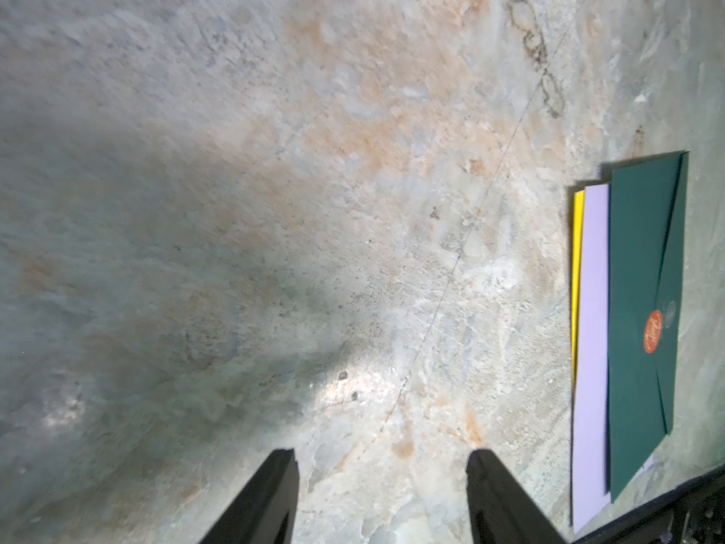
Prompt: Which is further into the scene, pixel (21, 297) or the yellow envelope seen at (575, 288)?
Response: The yellow envelope seen at (575, 288)

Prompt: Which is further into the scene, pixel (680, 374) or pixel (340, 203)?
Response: Pixel (680, 374)

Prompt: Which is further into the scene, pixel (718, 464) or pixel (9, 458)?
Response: Pixel (718, 464)

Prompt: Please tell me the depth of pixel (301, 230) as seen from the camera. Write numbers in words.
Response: Four inches

